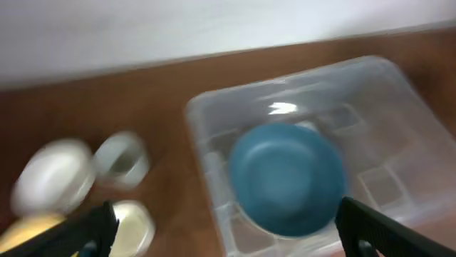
The cream cup located at 135,225: how do the jaws need to move on all three axes to get there? (Unit: inches) Return JSON. Positive means left and up and forward.
Answer: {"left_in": 7, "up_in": -10, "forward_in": 9}
how far do I still have to push forward to be even with the grey cup located at 122,158
(Unit: inches) Return JSON.
Answer: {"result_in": 11}
Is the grey cup located at 122,158 rightward of where the gripper currently is? Return JSON.
Answer: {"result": false}
